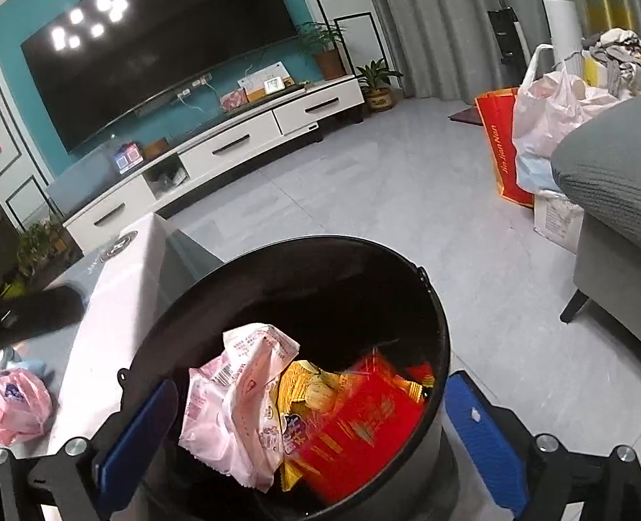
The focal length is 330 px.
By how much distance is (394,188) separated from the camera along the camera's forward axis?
120.2 centimetres

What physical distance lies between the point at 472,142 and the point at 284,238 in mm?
986

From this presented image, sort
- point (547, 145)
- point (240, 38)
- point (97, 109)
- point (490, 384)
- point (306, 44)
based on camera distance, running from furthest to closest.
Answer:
point (306, 44) > point (240, 38) > point (97, 109) > point (547, 145) > point (490, 384)

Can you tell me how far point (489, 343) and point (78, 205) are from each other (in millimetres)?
2106

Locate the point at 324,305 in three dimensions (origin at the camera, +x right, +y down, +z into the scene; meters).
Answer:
(0.003, 0.039, 0.284)

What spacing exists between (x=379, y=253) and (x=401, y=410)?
0.12 m

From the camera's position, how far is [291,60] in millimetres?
1921

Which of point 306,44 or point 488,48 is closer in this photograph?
point 488,48

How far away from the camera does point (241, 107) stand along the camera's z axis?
71.73 inches

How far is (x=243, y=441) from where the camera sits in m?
0.21

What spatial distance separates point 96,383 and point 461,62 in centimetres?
231.0

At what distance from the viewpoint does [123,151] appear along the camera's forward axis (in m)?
1.59

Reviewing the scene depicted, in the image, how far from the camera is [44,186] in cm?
157.8

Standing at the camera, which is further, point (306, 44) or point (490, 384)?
point (306, 44)

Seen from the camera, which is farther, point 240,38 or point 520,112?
point 240,38

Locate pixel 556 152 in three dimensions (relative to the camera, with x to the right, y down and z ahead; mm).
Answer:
(364, -175, 391)

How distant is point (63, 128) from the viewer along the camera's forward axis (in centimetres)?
146.0

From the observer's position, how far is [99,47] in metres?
1.33

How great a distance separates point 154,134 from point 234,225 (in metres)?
1.02

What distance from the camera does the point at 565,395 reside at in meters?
0.42

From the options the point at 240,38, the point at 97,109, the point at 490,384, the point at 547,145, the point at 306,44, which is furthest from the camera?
the point at 306,44

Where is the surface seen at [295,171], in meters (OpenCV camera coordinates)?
(-0.133, -0.469, 1.684)

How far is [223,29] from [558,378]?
2287mm
